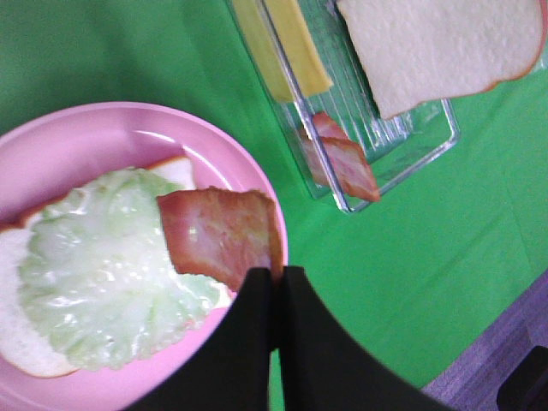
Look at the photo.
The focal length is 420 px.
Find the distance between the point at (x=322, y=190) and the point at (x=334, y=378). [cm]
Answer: about 28.5 centimetres
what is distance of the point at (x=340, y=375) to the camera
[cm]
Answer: about 6.8 centimetres
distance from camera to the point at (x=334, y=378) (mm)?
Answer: about 67 millimetres
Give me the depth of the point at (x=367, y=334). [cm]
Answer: about 38.0 centimetres
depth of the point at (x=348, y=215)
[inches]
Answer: about 14.4 inches
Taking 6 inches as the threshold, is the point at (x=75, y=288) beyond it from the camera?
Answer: yes
